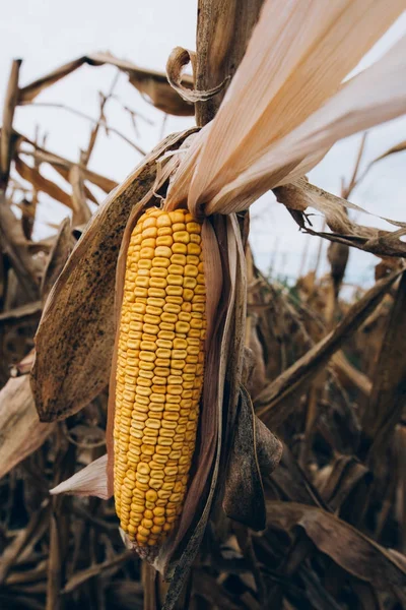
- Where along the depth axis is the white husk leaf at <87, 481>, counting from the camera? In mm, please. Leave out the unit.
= 264
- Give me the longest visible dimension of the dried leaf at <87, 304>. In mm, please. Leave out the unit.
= 169
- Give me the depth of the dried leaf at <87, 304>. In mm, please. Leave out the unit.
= 273
